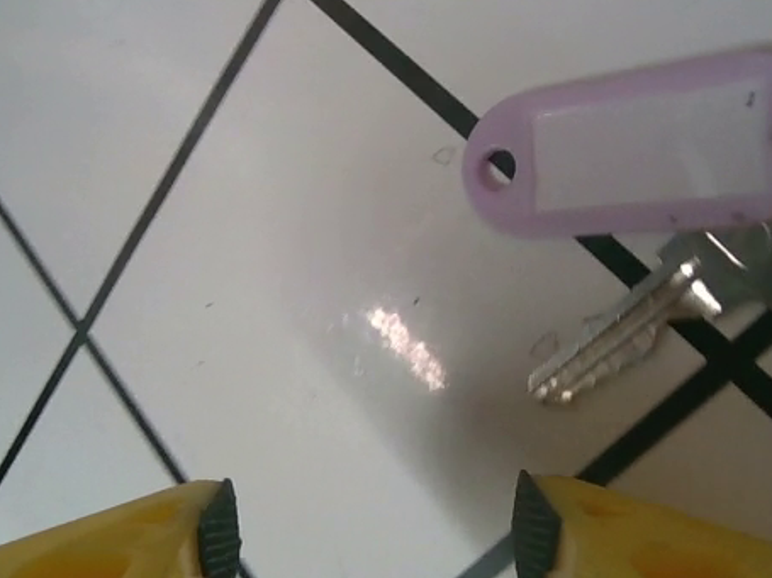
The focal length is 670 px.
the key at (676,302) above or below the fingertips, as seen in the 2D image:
above
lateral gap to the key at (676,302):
4.1 cm to the right
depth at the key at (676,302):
9.2 cm
